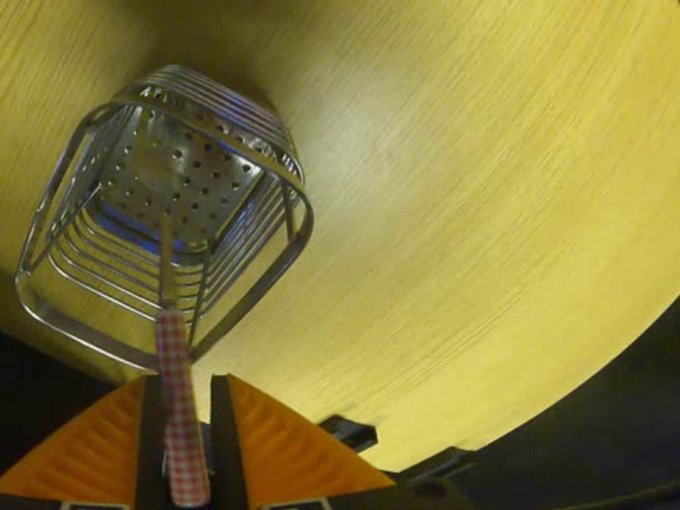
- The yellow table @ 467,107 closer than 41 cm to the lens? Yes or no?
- Yes
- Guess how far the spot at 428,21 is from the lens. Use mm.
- ~185 mm
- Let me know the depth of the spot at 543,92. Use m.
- ~0.214 m
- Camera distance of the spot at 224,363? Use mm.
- ~287 mm
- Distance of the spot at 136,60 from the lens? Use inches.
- ~6.9 in
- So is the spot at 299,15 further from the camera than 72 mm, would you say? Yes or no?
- Yes
